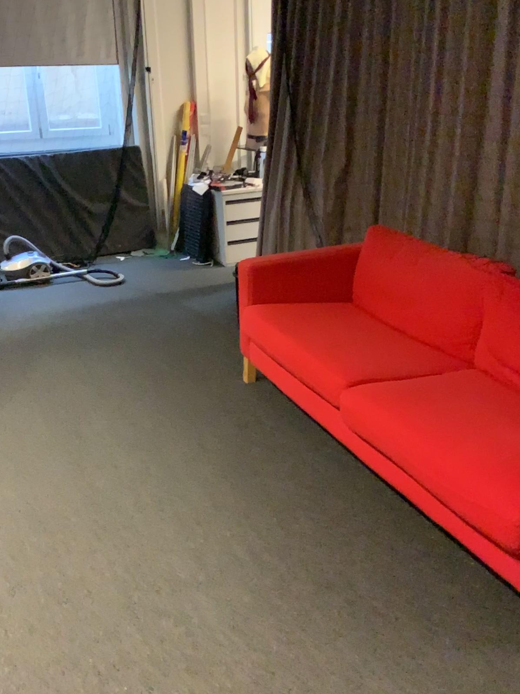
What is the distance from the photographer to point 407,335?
3068 millimetres

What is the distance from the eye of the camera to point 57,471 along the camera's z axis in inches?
109

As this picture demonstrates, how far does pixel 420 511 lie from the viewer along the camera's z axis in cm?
231

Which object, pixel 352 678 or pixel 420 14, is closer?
pixel 352 678

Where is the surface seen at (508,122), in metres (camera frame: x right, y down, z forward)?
(1.11, -1.00, 3.06)

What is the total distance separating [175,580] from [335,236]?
2.66m

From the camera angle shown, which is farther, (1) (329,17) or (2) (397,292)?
(1) (329,17)

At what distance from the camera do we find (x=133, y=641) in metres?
1.94

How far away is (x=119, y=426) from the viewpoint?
311cm

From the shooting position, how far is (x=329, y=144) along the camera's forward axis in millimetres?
4143

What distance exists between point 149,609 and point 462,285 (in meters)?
1.73

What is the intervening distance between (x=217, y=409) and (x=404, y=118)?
1826mm

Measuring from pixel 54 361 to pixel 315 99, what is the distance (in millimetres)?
2195

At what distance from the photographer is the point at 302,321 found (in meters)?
3.13

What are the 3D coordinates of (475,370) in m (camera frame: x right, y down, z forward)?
(0.85, 0.09, 2.71)

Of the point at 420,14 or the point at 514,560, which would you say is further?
the point at 420,14

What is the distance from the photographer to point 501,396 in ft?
8.05

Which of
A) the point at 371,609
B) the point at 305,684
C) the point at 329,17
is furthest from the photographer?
the point at 329,17

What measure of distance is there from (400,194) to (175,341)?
1.53 meters

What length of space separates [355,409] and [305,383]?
442mm

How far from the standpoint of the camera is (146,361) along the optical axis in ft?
12.4

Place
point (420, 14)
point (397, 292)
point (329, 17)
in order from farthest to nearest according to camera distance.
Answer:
point (329, 17)
point (420, 14)
point (397, 292)

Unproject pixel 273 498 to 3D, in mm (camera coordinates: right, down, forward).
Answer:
(50, 562, 2576)
